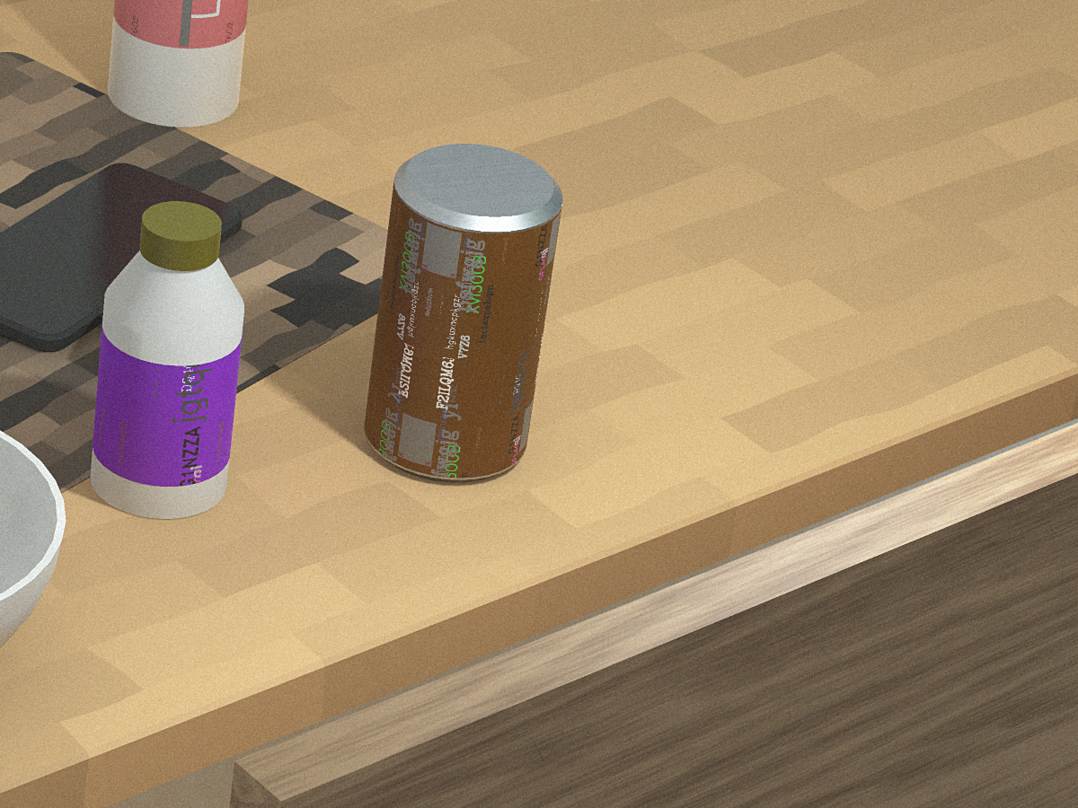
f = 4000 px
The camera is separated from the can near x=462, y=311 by 1.55 meters.
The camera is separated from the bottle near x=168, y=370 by 1.51 meters.
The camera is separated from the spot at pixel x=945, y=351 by 1.73 meters.
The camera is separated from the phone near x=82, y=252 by 1.69 meters.
